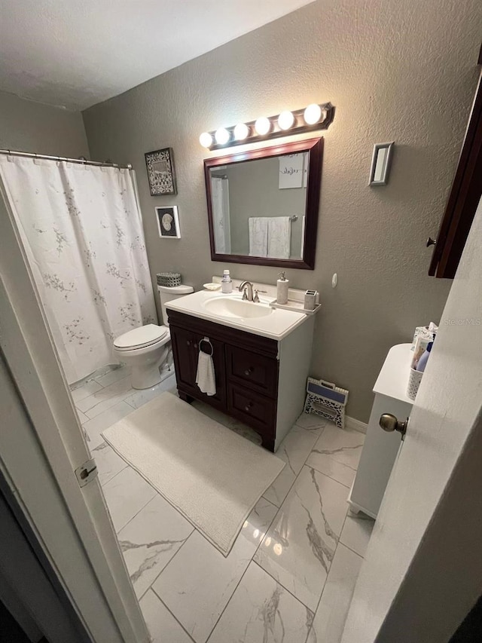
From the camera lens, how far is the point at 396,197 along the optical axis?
123 centimetres

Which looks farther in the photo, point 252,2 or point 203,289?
point 203,289

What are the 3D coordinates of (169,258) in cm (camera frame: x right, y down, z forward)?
(-65, -57, 230)

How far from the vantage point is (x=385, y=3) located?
41.6 inches

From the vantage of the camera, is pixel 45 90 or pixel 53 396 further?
pixel 45 90

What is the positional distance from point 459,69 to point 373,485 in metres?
1.77

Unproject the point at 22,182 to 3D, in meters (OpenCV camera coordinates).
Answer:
(-1.49, -0.95, 1.72)

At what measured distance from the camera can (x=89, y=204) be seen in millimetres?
2059

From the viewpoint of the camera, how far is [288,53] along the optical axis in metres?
1.30

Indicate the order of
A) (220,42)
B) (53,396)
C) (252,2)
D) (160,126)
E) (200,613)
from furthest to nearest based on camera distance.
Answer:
1. (160,126)
2. (220,42)
3. (252,2)
4. (200,613)
5. (53,396)

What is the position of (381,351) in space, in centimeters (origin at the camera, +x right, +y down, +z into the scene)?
(84, 18, 151)

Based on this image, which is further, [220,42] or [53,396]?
[220,42]

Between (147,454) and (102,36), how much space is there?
2.41 meters

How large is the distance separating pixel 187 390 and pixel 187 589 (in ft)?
3.52

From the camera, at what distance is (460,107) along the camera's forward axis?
103cm

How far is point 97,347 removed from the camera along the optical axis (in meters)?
2.31

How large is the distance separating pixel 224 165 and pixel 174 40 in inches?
26.3

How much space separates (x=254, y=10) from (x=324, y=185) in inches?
34.8

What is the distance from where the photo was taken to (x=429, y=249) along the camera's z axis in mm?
1226

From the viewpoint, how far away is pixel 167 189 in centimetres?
202

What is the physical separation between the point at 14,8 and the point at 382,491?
9.17 feet

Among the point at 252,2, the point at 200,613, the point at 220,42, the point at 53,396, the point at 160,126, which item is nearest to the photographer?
the point at 53,396

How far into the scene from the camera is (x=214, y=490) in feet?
4.49
